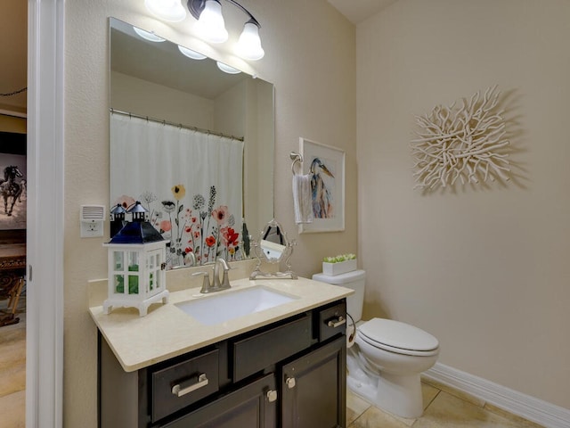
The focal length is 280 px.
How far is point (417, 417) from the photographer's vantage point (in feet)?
5.26

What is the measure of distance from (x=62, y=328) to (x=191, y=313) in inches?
17.6

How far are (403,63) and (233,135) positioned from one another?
1.52 m

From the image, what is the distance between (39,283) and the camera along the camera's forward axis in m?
0.98

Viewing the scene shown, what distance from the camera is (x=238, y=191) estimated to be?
1.58 metres

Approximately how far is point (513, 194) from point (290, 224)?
4.48 feet

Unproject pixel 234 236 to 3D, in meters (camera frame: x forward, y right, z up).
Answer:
(1.57, -0.29, -0.13)

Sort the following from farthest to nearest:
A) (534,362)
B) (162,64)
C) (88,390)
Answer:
1. (534,362)
2. (162,64)
3. (88,390)

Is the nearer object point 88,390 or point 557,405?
point 88,390

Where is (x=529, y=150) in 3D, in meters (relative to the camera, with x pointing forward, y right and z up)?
(1.61, 1.43, 0.37)

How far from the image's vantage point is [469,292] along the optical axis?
1.83m

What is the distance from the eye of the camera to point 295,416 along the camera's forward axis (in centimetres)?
109

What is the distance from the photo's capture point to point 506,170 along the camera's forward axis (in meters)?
1.68

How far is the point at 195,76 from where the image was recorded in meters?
1.42

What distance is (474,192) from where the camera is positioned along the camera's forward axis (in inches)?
71.2

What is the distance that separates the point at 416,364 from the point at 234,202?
132cm

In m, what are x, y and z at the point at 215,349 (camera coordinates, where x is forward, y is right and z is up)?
(0.86, -0.22, -0.42)

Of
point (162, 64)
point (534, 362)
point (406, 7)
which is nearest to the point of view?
point (162, 64)

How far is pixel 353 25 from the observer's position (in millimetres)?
2410

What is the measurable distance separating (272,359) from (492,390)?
1.63 m

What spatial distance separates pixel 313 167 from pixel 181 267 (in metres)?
1.14

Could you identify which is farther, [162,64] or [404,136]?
[404,136]

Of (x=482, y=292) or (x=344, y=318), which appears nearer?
(x=344, y=318)
